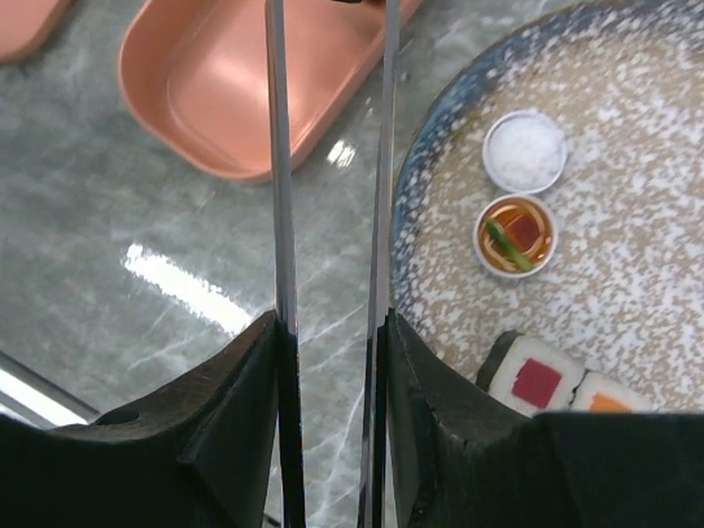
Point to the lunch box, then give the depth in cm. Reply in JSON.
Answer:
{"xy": [205, 81], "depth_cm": 28.2}

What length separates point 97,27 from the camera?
28.6 cm

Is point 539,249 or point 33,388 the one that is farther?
point 33,388

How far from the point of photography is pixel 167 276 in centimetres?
29.0

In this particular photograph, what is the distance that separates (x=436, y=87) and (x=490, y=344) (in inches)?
5.78

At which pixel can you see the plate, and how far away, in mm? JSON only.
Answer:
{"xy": [691, 186], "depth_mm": 280}

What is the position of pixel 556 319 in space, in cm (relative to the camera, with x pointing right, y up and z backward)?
(11.3, -3.1, -28.1)

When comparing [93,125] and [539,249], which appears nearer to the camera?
[539,249]

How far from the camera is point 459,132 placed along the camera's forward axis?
0.275 metres

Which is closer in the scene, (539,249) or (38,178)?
(539,249)

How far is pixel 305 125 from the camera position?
0.281 meters

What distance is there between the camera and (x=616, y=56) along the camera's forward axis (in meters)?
0.276

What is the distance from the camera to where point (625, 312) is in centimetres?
28.1

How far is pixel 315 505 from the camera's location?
0.963ft

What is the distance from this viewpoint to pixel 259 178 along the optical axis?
0.840 ft

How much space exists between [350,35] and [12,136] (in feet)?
0.660

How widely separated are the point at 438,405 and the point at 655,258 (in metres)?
0.254

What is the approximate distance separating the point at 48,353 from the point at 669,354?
35.2 cm

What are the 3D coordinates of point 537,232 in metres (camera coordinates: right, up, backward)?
(0.094, 0.016, -0.258)
